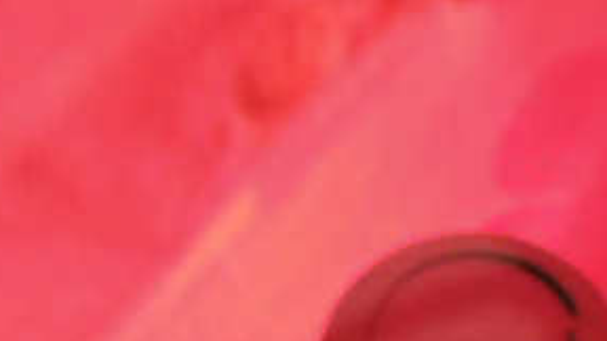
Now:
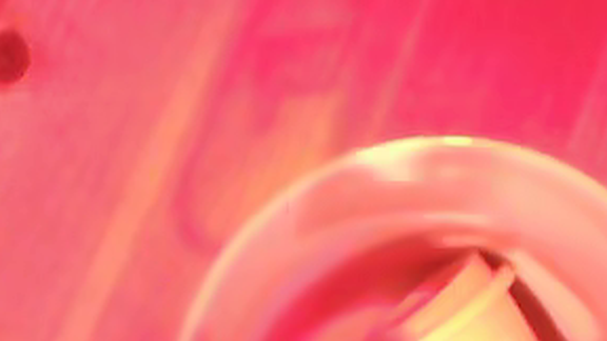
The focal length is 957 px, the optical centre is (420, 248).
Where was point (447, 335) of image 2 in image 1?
moved
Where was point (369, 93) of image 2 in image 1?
out of view
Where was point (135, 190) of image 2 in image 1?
out of view
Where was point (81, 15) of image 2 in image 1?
out of view
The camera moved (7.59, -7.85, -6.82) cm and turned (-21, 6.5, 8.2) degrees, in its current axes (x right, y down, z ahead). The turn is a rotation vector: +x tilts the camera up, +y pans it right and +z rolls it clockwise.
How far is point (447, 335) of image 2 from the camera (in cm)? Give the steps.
Same point in image 1: it moved, so can't triangulate
Estimated depth ≈ 18.5 cm
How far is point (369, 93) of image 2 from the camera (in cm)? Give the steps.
Same point in image 1: out of view, so can't triangulate
Estimated depth ≈ 23.9 cm
